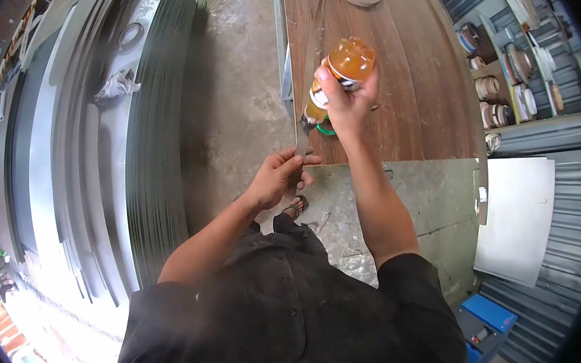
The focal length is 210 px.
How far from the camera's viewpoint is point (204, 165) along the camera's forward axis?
1340 millimetres

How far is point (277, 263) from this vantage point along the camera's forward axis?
0.372 metres

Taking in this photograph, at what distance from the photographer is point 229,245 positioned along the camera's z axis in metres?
0.349

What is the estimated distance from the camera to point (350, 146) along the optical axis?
0.993 ft

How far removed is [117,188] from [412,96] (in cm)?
121.7

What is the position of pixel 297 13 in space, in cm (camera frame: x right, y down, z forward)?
(3.0, -55.1, 54.5)

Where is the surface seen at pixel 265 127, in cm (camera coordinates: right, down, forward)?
(-15.9, -35.5, 136.2)

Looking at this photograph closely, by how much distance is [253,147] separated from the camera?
4.558 feet

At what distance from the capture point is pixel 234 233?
0.356 m

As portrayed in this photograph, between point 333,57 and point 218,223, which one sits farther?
point 218,223

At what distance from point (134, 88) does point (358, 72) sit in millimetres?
1001

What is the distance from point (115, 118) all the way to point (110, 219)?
1.551ft

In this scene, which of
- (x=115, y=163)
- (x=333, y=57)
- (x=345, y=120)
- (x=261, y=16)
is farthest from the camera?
(x=261, y=16)

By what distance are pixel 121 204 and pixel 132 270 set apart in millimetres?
327

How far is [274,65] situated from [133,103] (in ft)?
3.312

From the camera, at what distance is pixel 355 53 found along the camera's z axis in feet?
0.647

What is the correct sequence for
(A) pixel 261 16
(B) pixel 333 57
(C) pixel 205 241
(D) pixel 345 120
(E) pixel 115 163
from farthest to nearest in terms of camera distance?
(A) pixel 261 16, (E) pixel 115 163, (C) pixel 205 241, (D) pixel 345 120, (B) pixel 333 57

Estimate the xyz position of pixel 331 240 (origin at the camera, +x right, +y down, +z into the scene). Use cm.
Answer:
(29.5, 41.6, 146.0)

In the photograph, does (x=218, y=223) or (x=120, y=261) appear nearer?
(x=218, y=223)

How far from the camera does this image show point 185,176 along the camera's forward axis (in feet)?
4.352

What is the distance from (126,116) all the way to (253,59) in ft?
3.291

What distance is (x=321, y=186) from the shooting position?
1434mm

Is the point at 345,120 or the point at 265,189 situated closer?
the point at 345,120
